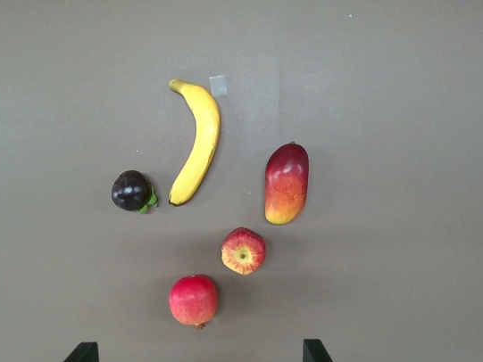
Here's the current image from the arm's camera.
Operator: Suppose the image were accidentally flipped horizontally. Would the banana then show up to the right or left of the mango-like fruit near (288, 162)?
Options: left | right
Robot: right
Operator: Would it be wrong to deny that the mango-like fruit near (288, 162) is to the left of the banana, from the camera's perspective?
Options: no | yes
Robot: no
